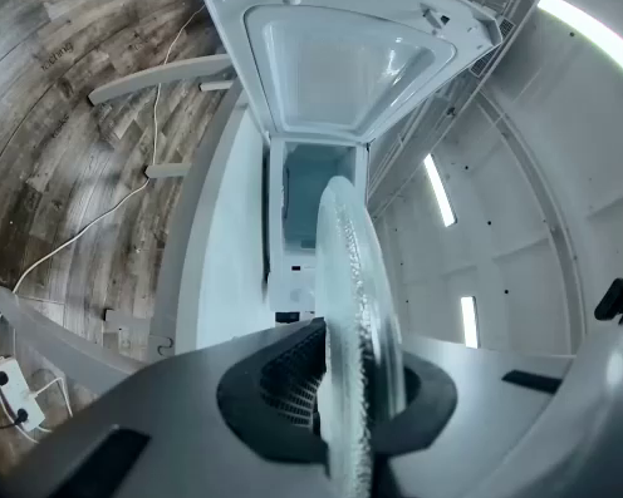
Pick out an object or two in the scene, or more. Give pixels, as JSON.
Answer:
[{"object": "plate", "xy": [356, 304]}]

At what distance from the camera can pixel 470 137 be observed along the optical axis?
2214 mm

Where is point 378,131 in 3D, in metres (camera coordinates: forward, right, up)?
(0.312, 0.129, 0.230)

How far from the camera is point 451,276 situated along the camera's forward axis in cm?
309.6

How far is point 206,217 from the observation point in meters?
0.192

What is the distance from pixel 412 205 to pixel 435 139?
70.58 inches

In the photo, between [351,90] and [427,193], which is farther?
[427,193]

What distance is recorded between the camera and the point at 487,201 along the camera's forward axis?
7.312ft

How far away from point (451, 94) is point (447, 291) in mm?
3660

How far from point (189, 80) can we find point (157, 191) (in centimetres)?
78.9

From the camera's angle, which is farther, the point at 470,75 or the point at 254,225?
the point at 470,75

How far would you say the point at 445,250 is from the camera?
3.255 metres

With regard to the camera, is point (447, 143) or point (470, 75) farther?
point (447, 143)

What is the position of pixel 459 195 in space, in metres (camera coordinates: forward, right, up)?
(2.805, 2.725, 0.942)

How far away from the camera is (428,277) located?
3.717 meters

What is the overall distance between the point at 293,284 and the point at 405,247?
4.856m

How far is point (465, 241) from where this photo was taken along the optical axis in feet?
9.053

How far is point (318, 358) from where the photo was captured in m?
0.106
